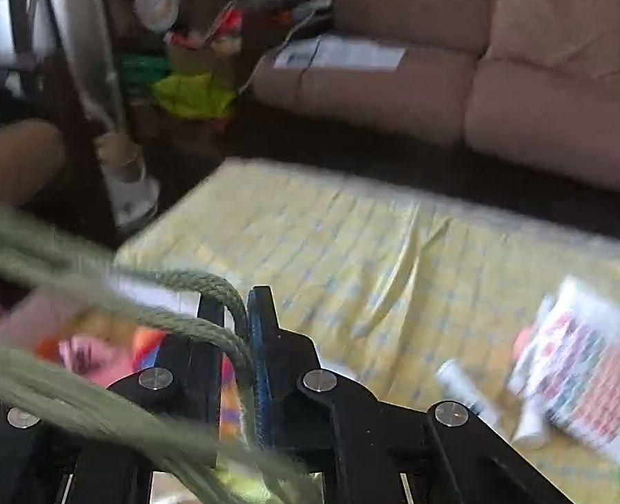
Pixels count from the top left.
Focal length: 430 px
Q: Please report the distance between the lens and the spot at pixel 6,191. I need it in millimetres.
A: 703
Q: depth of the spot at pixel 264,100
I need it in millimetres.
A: 1118
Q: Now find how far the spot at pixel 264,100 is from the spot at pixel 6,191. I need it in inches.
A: 28
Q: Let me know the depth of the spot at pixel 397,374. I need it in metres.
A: 0.39
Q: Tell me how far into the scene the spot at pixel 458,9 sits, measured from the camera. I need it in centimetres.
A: 124
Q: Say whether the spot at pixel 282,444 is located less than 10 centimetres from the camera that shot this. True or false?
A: true
